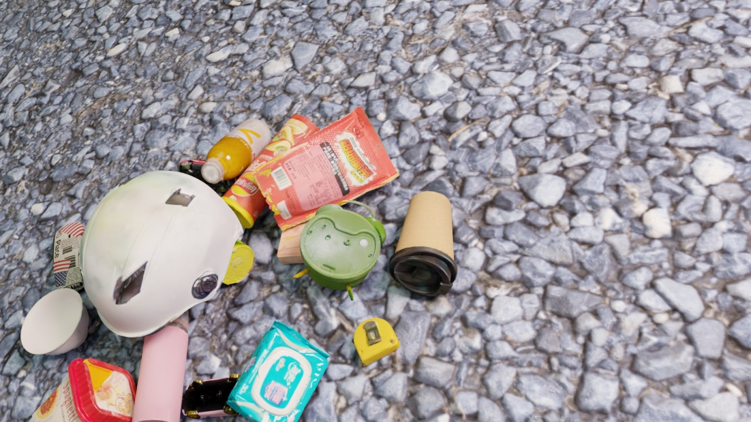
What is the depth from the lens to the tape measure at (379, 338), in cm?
85.2
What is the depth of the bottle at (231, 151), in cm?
108.7
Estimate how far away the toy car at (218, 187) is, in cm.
114.5
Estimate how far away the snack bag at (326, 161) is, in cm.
98.3
